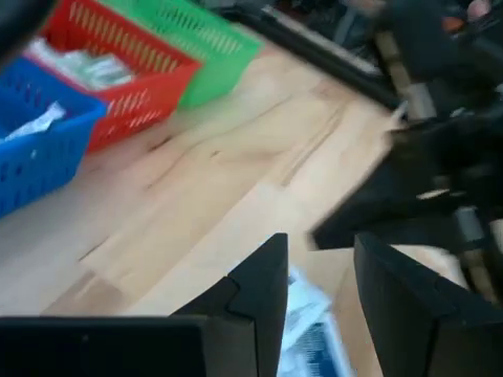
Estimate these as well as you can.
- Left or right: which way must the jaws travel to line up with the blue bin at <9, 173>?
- left
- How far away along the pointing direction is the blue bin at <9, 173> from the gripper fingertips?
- 2.1 inches
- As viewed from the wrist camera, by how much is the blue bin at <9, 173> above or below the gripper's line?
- 0.4 inches up
